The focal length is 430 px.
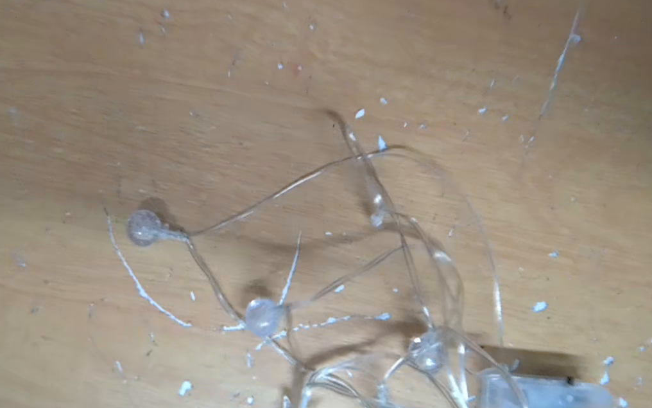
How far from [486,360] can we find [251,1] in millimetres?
204

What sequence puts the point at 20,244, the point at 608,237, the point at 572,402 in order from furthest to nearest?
the point at 608,237, the point at 572,402, the point at 20,244

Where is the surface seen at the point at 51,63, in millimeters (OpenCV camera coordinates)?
(-140, -67, 197)

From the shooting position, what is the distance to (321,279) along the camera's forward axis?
216 millimetres

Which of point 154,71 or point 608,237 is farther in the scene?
point 608,237

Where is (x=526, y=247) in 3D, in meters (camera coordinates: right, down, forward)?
(0.096, 0.020, 0.237)

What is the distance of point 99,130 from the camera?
0.199 metres

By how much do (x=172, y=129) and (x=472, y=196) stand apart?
0.153 m

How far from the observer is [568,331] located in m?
0.238

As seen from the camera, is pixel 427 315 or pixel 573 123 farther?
pixel 573 123

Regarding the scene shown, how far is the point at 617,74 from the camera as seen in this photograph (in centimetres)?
25.3

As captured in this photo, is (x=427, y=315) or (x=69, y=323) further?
(x=427, y=315)

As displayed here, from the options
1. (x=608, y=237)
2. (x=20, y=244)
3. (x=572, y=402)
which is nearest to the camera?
(x=20, y=244)

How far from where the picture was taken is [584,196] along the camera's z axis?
0.245 m

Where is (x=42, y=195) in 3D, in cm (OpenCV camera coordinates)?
(-14.0, -0.4, 19.2)

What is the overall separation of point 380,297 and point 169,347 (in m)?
0.105

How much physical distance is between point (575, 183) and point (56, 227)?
260mm

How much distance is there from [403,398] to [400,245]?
2.70 inches

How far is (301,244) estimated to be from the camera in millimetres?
215

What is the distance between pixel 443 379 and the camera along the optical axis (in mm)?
224

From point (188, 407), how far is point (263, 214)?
9.4 cm

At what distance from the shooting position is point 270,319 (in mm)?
209

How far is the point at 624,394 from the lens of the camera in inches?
9.50
